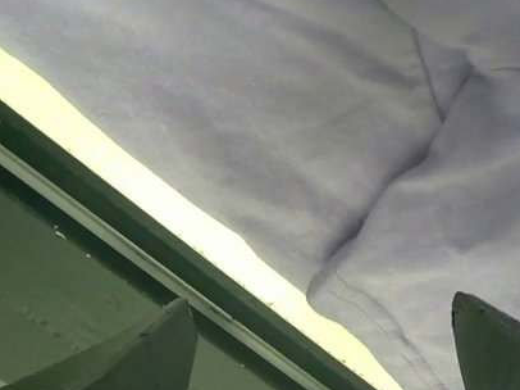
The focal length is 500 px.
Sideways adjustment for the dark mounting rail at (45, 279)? left: 13.0 centimeters
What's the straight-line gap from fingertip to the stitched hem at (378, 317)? 7.1 centimeters
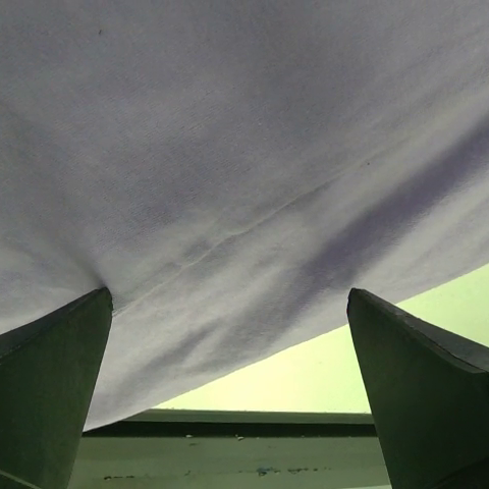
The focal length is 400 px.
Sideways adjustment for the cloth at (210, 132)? left: 0.3 centimeters
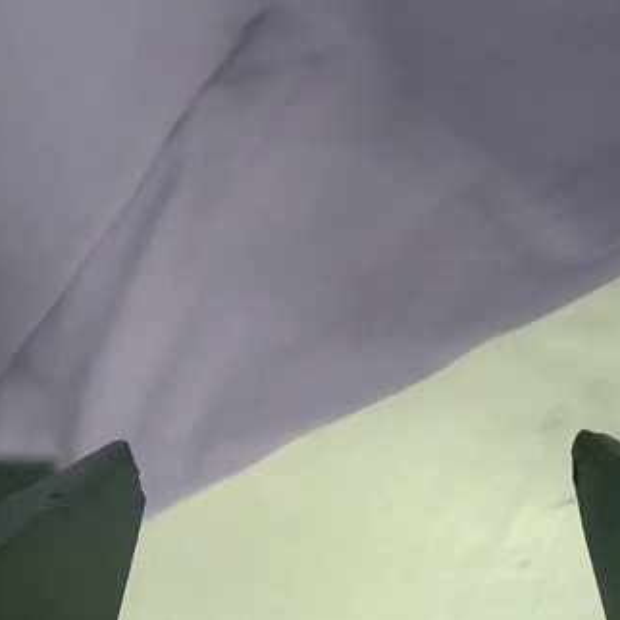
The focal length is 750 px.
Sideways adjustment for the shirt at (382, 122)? right: 0.8 centimeters
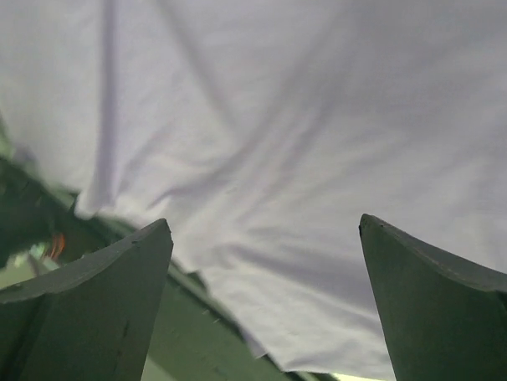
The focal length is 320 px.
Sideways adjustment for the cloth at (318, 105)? right: 4.2 centimeters
